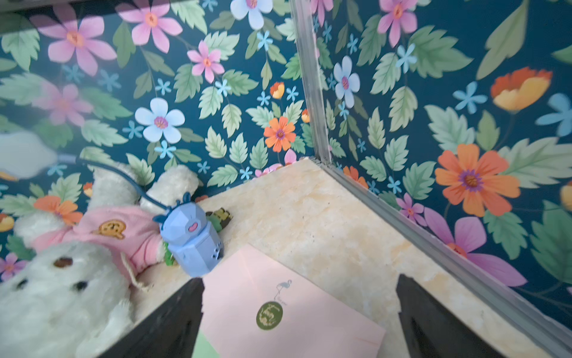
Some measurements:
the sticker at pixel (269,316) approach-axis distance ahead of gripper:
75 millimetres
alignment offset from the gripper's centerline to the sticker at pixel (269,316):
left by 30 millimetres, then down by 150 millimetres
